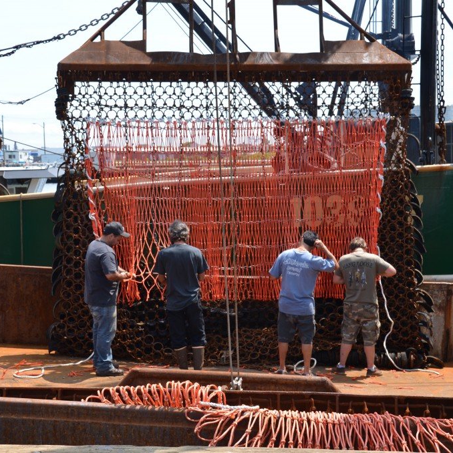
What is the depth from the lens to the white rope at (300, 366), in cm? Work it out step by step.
Edges: (293, 366), (316, 366)
Actual size parallel to the image plane ≈ 29.3 cm
Apparent size = 316 - 293 = 23 px
Focal length ≈ 740 px
Depth = focal length × actual size / apparent size = 740 × 29.3 / 23 = 942.7 cm
